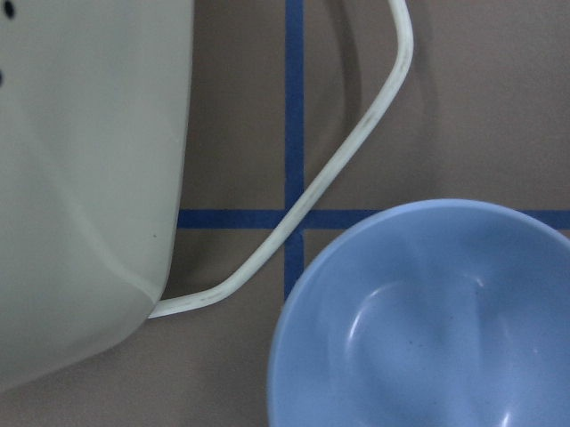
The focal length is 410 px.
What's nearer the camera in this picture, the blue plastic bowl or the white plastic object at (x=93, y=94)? white plastic object
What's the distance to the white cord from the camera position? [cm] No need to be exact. 20
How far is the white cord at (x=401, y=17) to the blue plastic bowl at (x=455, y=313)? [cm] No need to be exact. 15
